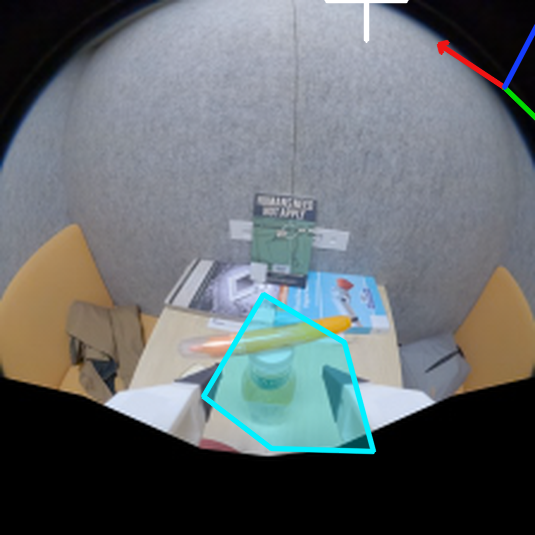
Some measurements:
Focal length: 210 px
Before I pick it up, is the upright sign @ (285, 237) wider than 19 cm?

No

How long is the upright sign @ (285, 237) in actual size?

About 20.2 cm

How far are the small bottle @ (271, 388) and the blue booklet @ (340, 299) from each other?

About 33.4 cm

